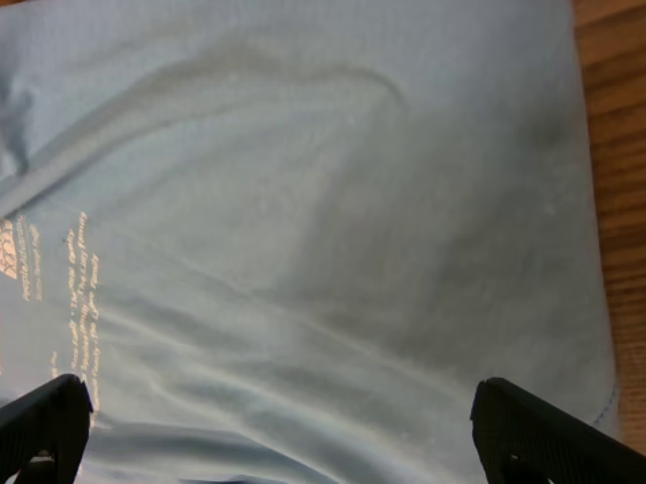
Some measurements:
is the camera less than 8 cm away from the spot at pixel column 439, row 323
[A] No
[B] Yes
A
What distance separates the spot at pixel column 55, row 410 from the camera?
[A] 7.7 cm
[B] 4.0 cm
A
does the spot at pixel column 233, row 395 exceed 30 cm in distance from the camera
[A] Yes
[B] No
B
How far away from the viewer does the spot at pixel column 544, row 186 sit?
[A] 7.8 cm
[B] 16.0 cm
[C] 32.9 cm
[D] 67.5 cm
B
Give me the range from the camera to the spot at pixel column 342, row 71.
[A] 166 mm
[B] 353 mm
A
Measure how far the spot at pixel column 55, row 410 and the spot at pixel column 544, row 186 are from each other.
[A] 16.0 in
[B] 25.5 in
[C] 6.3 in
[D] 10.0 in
C
